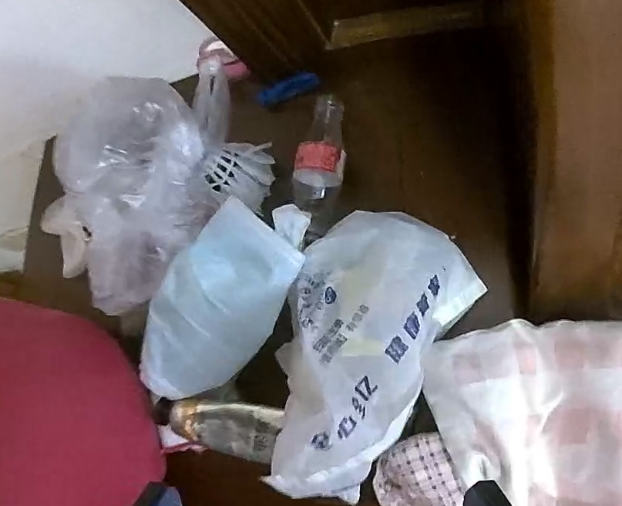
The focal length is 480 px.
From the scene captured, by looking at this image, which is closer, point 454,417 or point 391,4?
point 454,417

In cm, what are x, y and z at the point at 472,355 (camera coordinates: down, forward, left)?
(4.9, 22.3, -8.1)

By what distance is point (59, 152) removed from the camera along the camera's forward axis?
24.2 centimetres

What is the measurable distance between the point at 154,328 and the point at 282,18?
0.208 meters

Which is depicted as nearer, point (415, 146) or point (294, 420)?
point (294, 420)

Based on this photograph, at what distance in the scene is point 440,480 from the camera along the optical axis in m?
0.214

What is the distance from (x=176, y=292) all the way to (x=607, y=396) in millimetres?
212

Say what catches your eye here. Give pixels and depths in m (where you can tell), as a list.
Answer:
- pale blue bag [223, 301]: 0.226 m
- silver wrapper [230, 424]: 0.265 m
- white printed bag [377, 347]: 0.200 m
- clear plastic bag [130, 185]
- red label [319, 162]: 0.285 m

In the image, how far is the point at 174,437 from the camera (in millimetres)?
277

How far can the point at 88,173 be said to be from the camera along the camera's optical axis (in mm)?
244

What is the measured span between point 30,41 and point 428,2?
300 millimetres

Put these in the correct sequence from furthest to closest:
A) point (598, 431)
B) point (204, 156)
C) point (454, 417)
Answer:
point (204, 156) > point (454, 417) > point (598, 431)

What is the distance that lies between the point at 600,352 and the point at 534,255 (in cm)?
5.7

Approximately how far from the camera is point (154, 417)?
0.923 ft

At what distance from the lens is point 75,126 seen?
24.2 centimetres

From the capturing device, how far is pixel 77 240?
1.219ft

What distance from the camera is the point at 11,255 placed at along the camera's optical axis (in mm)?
903

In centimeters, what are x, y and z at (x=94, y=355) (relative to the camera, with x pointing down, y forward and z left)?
(5.8, 26.9, 13.6)
